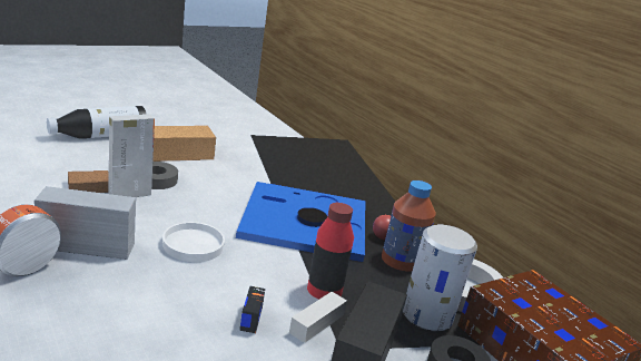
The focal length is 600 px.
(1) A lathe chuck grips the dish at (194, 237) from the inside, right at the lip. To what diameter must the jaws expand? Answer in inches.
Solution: 3 inches
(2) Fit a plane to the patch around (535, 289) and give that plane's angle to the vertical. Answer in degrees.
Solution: 90 deg
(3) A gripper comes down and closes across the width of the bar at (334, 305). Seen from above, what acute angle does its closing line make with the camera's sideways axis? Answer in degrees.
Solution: 33 deg
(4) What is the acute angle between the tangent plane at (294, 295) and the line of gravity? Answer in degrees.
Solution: 90 deg
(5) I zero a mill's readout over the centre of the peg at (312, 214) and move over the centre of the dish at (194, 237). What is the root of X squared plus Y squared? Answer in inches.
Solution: 8 inches
